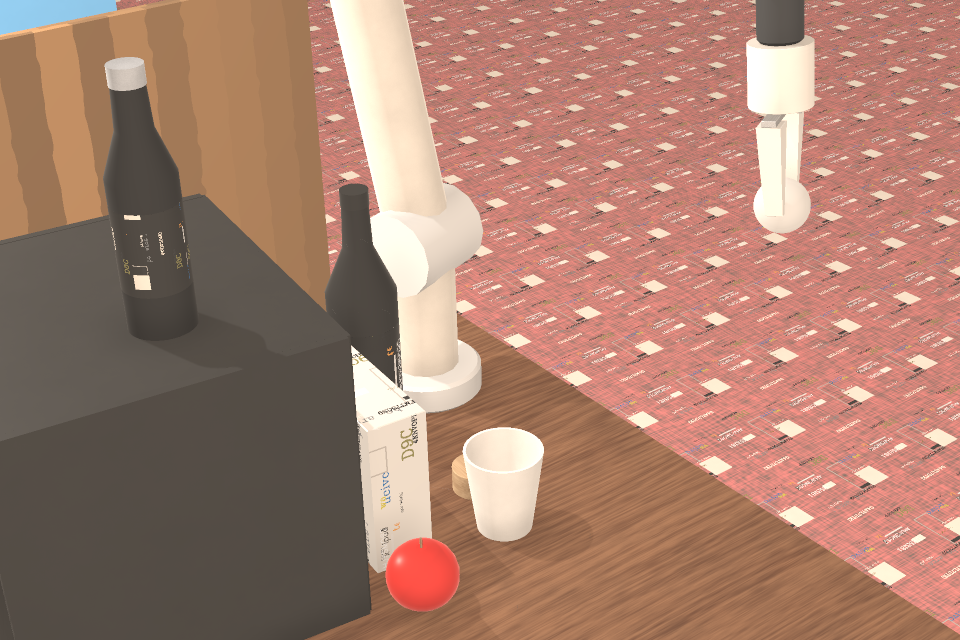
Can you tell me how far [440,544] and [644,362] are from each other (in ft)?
5.486

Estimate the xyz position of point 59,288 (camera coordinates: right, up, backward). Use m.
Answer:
(-0.377, 0.028, -1.281)

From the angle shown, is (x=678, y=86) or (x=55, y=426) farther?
(x=678, y=86)

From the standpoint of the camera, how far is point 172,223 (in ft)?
3.787

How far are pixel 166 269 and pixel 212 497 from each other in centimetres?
19.3

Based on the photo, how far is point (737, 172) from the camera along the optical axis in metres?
3.797

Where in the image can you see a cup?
(503, 491)

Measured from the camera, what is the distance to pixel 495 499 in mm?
1390

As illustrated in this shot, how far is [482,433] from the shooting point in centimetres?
143.1

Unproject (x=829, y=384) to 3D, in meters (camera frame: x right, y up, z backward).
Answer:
(0.699, -0.129, -2.860)

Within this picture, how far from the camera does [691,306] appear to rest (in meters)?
3.157

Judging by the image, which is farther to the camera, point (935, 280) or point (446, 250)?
point (935, 280)

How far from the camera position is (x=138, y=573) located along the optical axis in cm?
117.9

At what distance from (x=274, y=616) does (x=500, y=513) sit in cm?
25.1

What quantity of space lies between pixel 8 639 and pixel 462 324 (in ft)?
2.606

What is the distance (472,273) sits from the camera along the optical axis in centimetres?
332.1

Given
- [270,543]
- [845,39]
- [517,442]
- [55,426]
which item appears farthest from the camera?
[845,39]

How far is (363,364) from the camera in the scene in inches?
55.41
